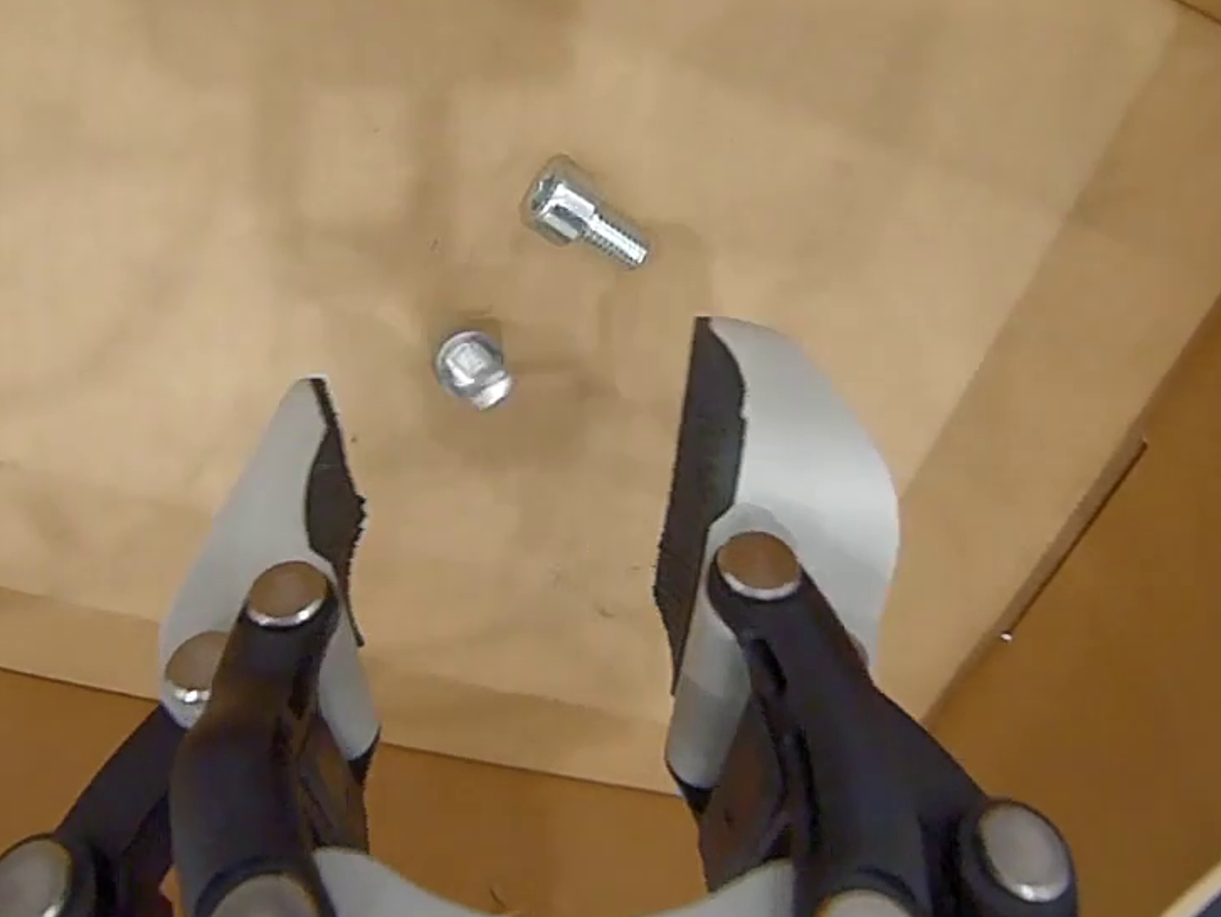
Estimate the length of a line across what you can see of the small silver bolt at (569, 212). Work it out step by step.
Actual size ≈ 2.0 cm
Opposite edges: (535, 178), (622, 265)
Apparent size = sqrt((622 - 535)^2 + (265 - 178)^2) = 123 px
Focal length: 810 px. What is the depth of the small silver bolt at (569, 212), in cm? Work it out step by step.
Depth = focal length * actual size / apparent size = 810 * 2.0 / 123 = 13.2 cm
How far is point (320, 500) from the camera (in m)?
0.106
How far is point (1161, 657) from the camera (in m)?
0.145
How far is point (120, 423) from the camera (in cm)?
15.6
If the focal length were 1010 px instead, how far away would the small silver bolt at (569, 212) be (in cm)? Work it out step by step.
Depth = focal length * actual size / apparent size = 1010 * 2.0 / 123 = 16.4 cm
